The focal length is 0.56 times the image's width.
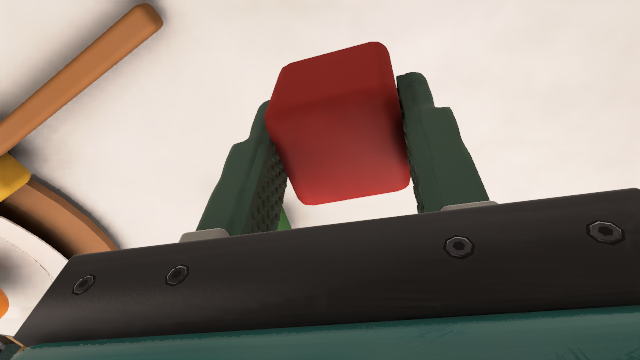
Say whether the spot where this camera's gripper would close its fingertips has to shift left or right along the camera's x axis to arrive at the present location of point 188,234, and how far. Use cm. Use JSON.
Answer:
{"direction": "left", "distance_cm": 4.2}

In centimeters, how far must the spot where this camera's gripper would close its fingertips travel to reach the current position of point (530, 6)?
17.1

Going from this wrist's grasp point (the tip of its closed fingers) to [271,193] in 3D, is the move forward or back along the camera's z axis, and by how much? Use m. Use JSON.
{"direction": "back", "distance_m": 0.032}

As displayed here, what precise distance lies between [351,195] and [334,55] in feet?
0.175

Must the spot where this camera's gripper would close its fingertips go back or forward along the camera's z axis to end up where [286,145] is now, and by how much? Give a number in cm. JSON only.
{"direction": "back", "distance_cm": 2.7}

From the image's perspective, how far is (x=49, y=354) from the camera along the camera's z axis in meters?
0.061

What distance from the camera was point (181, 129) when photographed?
0.312 meters

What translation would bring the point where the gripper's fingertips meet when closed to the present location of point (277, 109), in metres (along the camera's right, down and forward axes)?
(-0.023, 0.006, -0.031)

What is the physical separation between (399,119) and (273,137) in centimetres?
4.2

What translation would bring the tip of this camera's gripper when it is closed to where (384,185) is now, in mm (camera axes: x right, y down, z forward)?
(14, 31, -18)

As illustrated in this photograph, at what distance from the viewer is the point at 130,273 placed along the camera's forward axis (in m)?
0.072

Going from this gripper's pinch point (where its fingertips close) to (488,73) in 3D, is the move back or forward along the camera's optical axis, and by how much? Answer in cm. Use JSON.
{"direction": "forward", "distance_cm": 11.4}

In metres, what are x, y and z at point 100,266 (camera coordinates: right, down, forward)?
(-0.045, 0.018, 0.076)

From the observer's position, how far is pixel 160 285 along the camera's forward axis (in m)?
0.067

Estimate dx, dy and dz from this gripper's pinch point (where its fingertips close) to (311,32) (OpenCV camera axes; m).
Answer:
(-0.015, -0.073, 0.103)

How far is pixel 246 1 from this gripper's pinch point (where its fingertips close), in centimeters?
14.1

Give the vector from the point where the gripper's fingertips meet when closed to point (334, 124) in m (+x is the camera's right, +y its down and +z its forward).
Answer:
(-0.005, 0.012, -0.033)

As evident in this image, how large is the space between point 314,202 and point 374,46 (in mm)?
62

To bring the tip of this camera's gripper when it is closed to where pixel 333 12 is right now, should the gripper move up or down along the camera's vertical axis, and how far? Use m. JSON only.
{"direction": "up", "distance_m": 0.082}

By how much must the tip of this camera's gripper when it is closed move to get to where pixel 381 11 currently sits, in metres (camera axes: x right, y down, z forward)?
(0.031, -0.082, 0.091)
